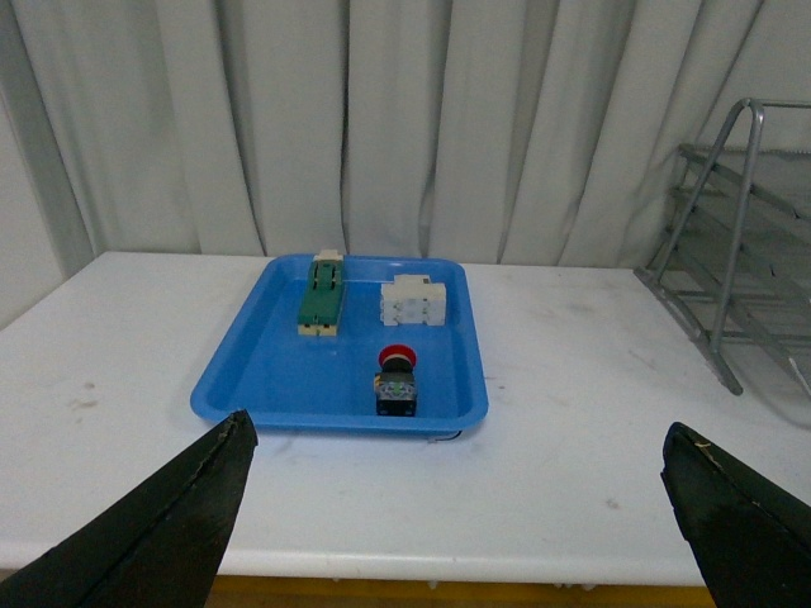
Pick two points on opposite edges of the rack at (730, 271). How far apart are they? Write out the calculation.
Physical size: about 28.9 cm
Edges: (722, 126), (722, 383)
Size in pixels = 383 - 126 = 257 px
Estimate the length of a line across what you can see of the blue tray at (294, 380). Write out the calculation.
Physical size: about 26.0 cm
Edges: (223, 338), (478, 349)
Size in pixels = sqrt((478 - 223)^2 + (349 - 338)^2) = 255 px
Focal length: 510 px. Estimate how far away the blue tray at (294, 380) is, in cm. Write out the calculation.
Depth = focal length * physical size / size in pixels = 510 * 26.0 / 255 = 52.0 cm
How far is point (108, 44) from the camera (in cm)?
57.8
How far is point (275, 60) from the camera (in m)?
0.575
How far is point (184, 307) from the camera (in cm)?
62.7
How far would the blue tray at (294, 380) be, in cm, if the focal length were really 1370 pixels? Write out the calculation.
Depth = focal length * physical size / size in pixels = 1370 * 26.0 / 255 = 139.7 cm
